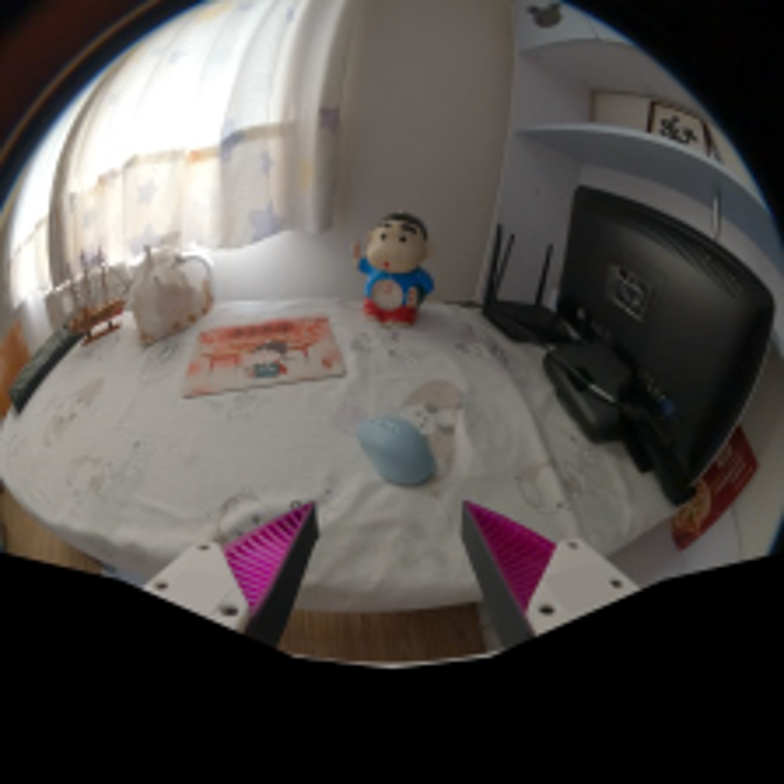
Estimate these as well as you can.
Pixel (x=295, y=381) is 0.000 m above the table.
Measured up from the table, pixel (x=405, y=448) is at 0.029 m.
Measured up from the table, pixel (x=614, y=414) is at 0.061 m.
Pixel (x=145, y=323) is 0.045 m above the table.
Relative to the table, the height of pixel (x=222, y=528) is 0.000 m.
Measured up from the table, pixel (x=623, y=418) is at 0.066 m.
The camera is 0.285 m above the table.
